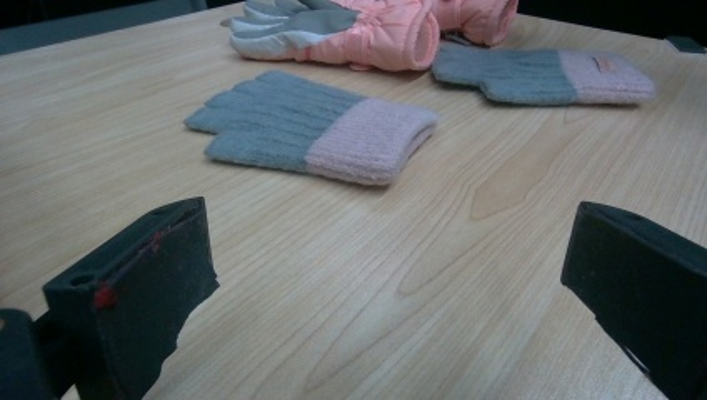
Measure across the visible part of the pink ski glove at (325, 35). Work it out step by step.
Physical size: about 18.9 cm
Edge pixels: (232, 35), (437, 35)
Size in pixels = 437 - 232 = 205 px
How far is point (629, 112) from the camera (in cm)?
26.2
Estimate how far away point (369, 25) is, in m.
0.298
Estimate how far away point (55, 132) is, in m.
0.251
